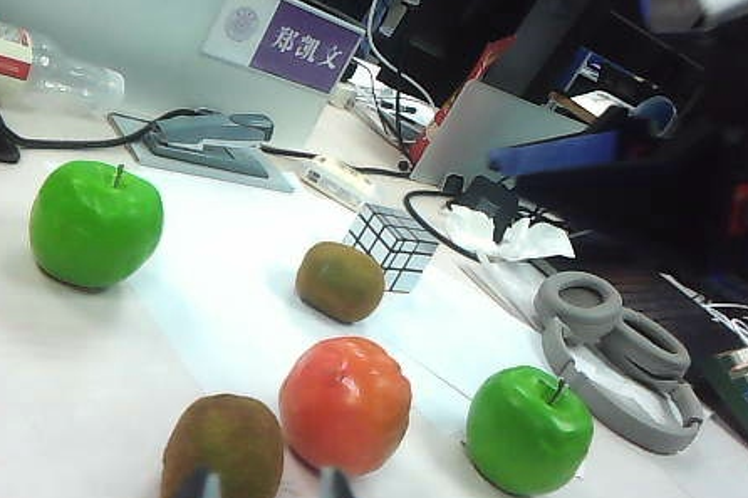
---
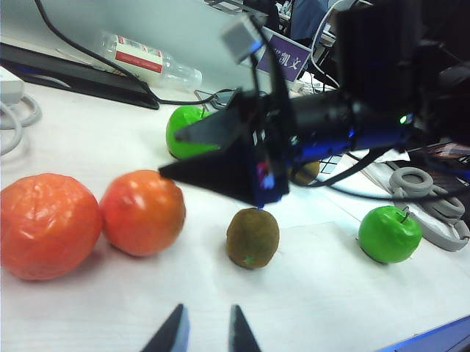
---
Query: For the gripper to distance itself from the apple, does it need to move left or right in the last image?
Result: Left.
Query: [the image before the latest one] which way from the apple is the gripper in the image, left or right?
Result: Left.
